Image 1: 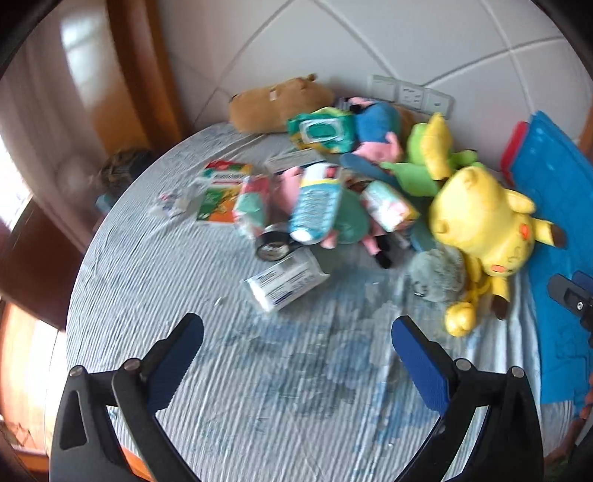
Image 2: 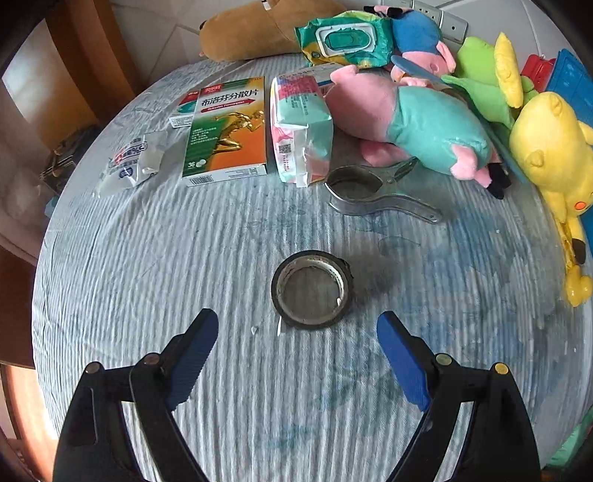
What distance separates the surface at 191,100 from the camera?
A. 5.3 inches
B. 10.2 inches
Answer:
B.
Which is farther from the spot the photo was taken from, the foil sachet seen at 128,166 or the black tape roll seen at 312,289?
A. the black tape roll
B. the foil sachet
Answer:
B.
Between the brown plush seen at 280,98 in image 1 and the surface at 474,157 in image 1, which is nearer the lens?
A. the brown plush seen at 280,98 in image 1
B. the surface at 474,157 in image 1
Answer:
B.
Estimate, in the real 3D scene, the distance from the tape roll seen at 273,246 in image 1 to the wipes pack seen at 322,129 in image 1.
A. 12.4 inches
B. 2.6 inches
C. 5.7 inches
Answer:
A.
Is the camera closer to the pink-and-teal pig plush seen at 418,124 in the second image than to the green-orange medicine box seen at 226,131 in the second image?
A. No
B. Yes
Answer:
B.
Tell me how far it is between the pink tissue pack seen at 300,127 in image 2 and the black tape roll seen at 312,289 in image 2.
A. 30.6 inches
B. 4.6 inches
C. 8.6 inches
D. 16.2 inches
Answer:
B.
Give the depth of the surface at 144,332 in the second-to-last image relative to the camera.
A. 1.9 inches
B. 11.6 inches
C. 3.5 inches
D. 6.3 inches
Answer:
B.
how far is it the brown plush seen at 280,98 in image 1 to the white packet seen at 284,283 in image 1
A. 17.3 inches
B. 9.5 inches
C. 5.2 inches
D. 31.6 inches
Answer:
A.
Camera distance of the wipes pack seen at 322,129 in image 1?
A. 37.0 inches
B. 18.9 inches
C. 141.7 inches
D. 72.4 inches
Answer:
B.
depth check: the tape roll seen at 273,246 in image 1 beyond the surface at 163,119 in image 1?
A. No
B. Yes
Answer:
A.
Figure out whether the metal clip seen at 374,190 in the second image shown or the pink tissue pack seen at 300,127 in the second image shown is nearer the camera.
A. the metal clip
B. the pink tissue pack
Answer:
B.
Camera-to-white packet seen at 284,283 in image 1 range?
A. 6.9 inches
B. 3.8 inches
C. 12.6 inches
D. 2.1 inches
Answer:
C.
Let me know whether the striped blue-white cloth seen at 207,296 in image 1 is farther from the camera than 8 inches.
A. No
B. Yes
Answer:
B.
